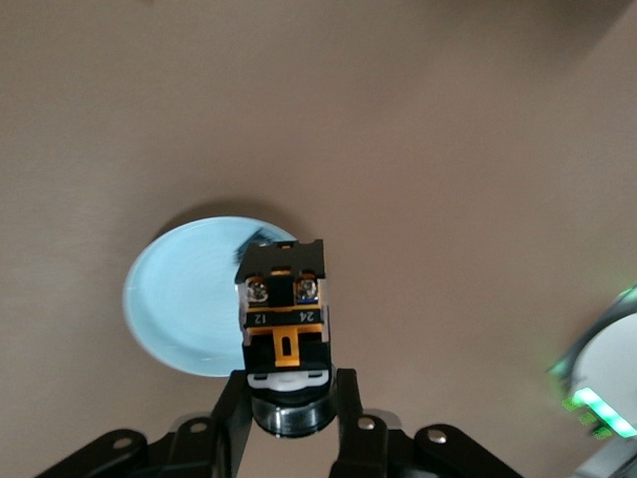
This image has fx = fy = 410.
Depth reading at the orange switch at (282, 314)?
Answer:
129 millimetres.
Find the depth of the spot at (375, 440).
Answer:
Somewhere near 109 millimetres.
does the spot at (149, 13) sit closer to the lens than the spot at (28, 319) does
Yes or no?
Answer:
Yes.
What is the depth value of the spot at (623, 0)?
Answer:
It's roughly 364 millimetres from the lens.
Depth ordering question: the spot at (396, 166) in front of the spot at (316, 388) relative to the camera? Yes or no?
Answer:
No.
Compute the depth of the spot at (621, 84) in camera coordinates.
Answer:
The depth is 399 millimetres.
How long would a straight line from the orange switch at (282, 314) to the spot at (316, 388) be?
Answer:
About 28 millimetres, straight-line.
